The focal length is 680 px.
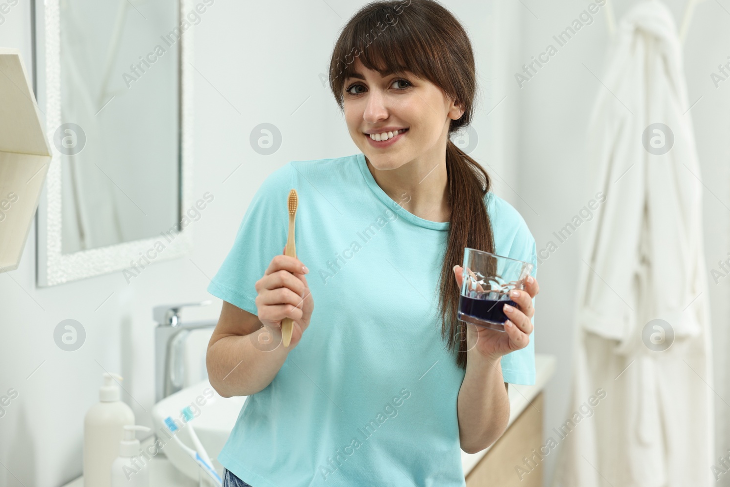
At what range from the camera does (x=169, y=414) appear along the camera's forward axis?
1236 millimetres

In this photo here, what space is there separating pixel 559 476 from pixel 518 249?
1315 millimetres

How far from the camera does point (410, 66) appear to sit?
88cm

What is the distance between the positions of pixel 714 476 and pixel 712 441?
234 millimetres

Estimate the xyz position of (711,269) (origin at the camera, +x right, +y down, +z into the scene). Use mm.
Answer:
(1055, 79, 2060)

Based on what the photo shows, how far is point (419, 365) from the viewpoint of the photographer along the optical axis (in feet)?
3.00

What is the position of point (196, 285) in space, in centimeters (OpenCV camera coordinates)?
(-38, 10, 152)

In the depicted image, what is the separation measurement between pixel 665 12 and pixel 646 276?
71 cm

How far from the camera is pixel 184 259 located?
4.82 feet

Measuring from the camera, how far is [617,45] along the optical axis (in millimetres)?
1853

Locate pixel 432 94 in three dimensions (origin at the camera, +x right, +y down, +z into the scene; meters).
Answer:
(0.09, -0.20, 0.91)

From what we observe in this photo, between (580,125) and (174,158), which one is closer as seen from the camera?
(174,158)

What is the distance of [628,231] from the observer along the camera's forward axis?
5.92 ft

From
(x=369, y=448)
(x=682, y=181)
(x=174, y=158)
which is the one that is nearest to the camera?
(x=369, y=448)

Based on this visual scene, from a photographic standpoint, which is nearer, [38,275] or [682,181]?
[38,275]

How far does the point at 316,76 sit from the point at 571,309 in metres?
1.12

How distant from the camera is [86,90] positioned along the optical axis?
45.3 inches

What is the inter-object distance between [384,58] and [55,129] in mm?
569

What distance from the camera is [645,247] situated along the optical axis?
1833 millimetres

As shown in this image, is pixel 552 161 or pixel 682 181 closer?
pixel 682 181

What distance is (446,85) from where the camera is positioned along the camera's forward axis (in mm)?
921

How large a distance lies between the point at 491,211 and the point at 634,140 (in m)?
0.98

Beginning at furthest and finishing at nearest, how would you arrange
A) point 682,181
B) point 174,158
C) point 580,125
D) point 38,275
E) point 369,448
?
point 580,125 > point 682,181 > point 174,158 > point 38,275 > point 369,448
